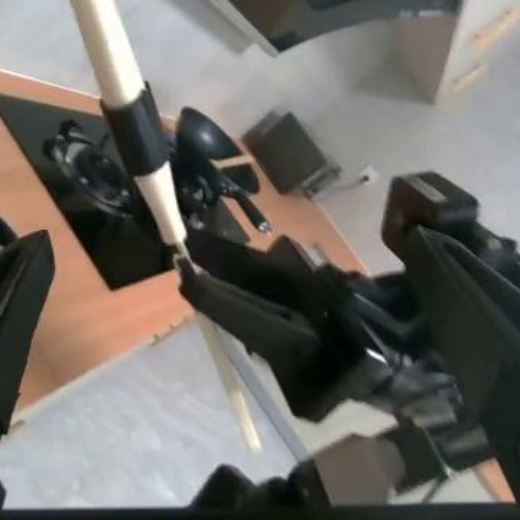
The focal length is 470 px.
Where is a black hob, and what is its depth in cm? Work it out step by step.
Location: (109, 221)
Edges: (43, 104), (151, 275)
Apparent span = sqrt((151 - 43)**2 + (275 - 104)**2) = 202 px
Physical span ~ 39.9 cm
Depth = focal length * physical span / apparent span = 470 * 39.9 / 202 = 92.8 cm
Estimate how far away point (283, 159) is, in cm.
178.3
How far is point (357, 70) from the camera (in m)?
1.769
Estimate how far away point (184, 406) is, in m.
2.005
